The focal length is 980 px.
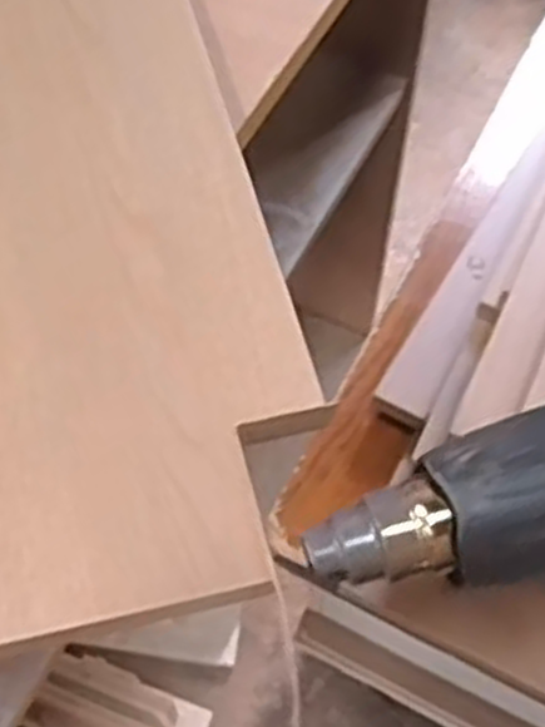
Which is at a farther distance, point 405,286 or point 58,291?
point 405,286

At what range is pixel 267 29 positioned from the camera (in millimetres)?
569

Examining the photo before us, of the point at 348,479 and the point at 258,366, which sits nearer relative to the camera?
the point at 258,366

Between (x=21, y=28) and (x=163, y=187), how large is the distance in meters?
0.14

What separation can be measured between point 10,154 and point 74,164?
0.03 meters

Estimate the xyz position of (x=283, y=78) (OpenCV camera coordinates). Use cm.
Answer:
(0.6, -16.1, 55.1)

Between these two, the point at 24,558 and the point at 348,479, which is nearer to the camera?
the point at 24,558

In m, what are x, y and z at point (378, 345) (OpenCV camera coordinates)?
(0.083, -0.014, 0.775)

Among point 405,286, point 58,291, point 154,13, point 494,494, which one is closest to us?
point 494,494

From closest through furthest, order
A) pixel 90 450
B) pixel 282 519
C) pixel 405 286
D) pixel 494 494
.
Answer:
1. pixel 494 494
2. pixel 90 450
3. pixel 282 519
4. pixel 405 286

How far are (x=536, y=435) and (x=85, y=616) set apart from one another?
0.18 m

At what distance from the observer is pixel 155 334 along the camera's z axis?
43.7cm

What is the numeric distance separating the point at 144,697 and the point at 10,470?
2.644 feet

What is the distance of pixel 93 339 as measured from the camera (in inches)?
17.09

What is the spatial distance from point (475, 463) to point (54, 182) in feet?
0.82

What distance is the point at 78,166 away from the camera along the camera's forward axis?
49.0 cm

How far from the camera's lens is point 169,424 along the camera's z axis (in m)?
0.41

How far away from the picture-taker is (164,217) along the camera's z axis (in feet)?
1.55

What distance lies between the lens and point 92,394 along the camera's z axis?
0.42m

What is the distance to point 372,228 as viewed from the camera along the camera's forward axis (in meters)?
1.26

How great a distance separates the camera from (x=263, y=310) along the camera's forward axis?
0.45m

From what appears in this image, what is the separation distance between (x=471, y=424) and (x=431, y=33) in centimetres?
134.9

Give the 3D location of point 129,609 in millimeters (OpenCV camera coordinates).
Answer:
(-55, 95, 376)
